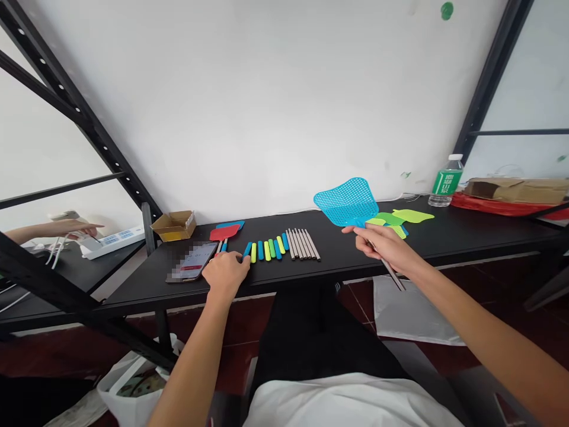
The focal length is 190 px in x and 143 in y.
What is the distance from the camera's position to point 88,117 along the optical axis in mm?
517

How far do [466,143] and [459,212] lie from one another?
0.327 metres

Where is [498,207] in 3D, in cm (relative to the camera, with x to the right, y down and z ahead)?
(64.3, -2.3, 54.1)

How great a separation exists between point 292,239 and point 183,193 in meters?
0.457

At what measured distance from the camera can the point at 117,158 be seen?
59.6 cm

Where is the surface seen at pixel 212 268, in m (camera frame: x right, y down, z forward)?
(-0.152, 0.154, 0.407)

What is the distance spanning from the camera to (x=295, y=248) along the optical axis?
20.04 inches

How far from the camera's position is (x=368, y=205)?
32.1 cm

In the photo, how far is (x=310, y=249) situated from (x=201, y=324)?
295 mm

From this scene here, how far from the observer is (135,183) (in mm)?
652

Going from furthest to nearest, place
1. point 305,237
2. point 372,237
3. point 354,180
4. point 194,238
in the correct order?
point 194,238, point 305,237, point 354,180, point 372,237

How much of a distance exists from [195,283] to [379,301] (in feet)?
3.254

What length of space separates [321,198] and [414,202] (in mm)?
579

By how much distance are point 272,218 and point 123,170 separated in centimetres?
51.5

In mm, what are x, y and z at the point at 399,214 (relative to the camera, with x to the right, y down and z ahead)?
(392, 4, 628)

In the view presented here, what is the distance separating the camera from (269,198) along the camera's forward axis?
725 millimetres

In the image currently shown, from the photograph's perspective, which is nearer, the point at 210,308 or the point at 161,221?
the point at 210,308

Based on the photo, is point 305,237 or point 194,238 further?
point 194,238

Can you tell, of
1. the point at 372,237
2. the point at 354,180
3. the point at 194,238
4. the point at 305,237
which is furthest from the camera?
the point at 194,238

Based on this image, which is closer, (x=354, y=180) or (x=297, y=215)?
(x=354, y=180)

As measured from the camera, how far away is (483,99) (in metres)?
0.546

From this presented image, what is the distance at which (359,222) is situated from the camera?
0.332m

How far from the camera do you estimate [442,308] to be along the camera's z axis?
0.847 feet
